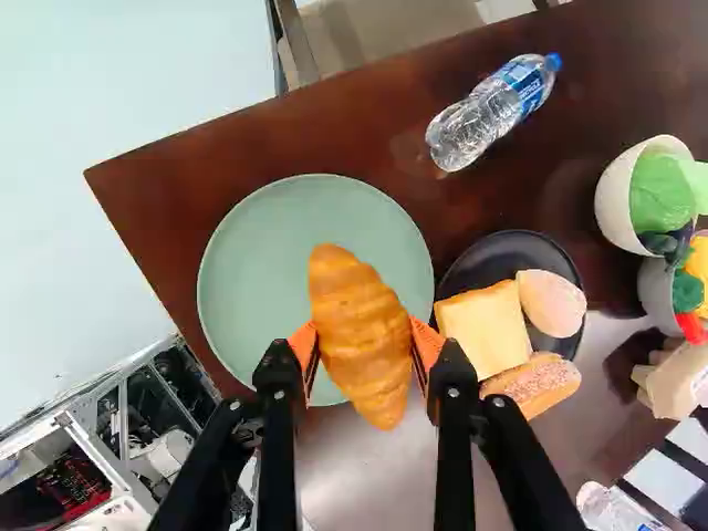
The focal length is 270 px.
[request] Imagine someone sliding the green plate at x=260, y=249 over to the long bun at x=533, y=382. Right or left, in the image?
[reply] right
[request] Left or right: which way does the green plate at x=260, y=249 travel to reach the round bun at x=552, y=302 in this shot?
[reply] right
[request] Can you tell me if the croissant is right or left of the long bun at x=533, y=382 in this shot?
[reply] left
[request] Relative to the round bun at x=552, y=302, how far left/right, up/down and forward/back is the black plate at x=487, y=260, using the camera's directions? Roughly is fine.
[reply] 0.07 meters to the left, then 0.05 meters up, then 0.02 meters forward
[request] In terms of the image's left and right, which way does the bread slice go to reach the croissant?
[reply] left
